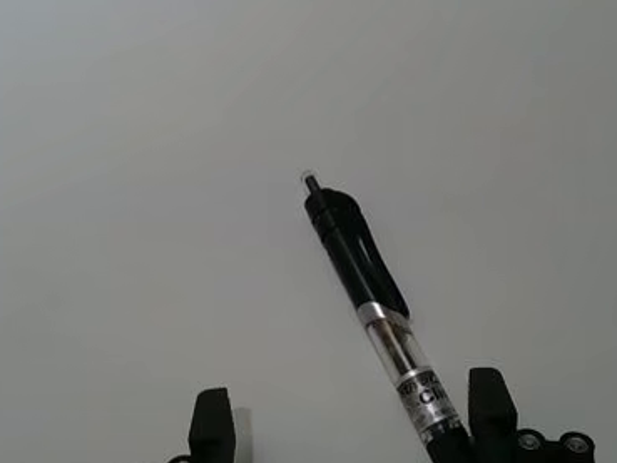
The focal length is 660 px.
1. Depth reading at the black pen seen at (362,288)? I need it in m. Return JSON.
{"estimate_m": 0.197}
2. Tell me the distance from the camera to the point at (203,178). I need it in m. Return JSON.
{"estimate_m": 0.234}
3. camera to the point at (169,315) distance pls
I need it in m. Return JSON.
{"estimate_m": 0.211}
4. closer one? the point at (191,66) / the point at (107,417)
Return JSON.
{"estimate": "point at (107,417)"}
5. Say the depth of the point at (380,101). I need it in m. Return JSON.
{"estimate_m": 0.238}
